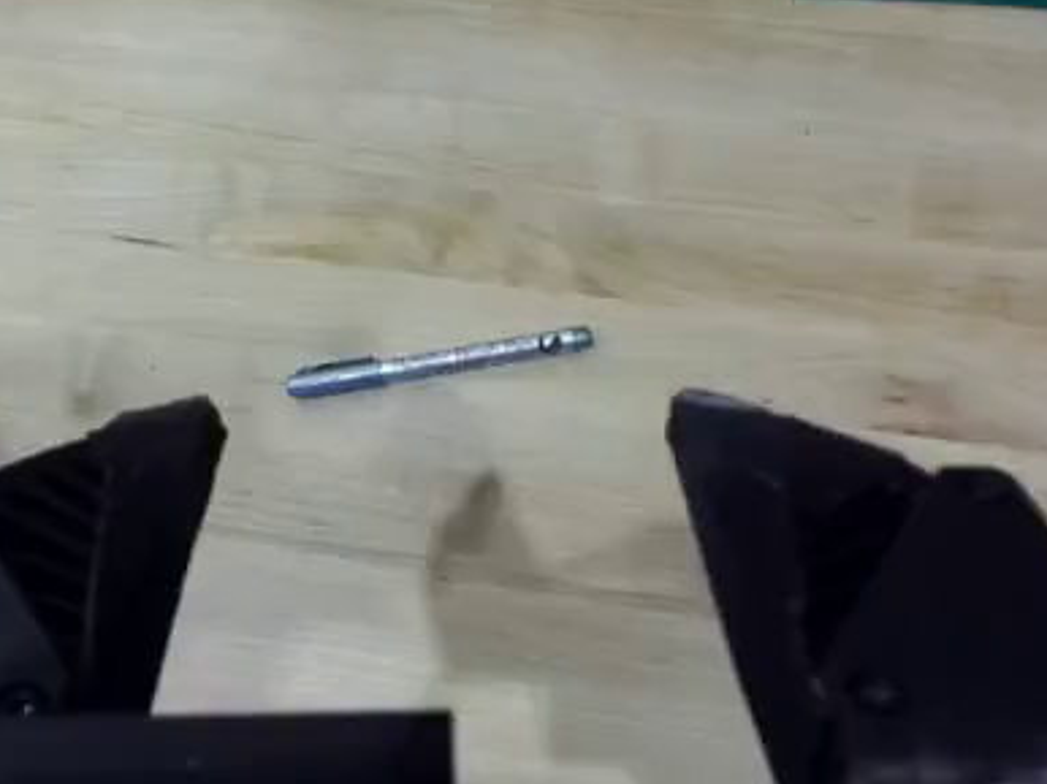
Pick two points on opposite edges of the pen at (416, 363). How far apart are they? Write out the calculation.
Actual span ≈ 14.3 cm
Edge pixels: (285, 387), (592, 331)
Span in pixels = √((592 − 285)² + (387 − 331)²) = 312 px
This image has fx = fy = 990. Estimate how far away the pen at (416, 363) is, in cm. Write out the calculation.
Depth = focal length × actual span / span in pixels = 990 × 14.3 / 312 = 45.4 cm
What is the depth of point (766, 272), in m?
0.46
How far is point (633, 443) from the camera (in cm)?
44.5
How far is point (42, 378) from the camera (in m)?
0.48
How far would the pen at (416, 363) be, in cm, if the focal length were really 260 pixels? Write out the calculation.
Depth = focal length × actual span / span in pixels = 260 × 14.3 / 312 = 11.9 cm
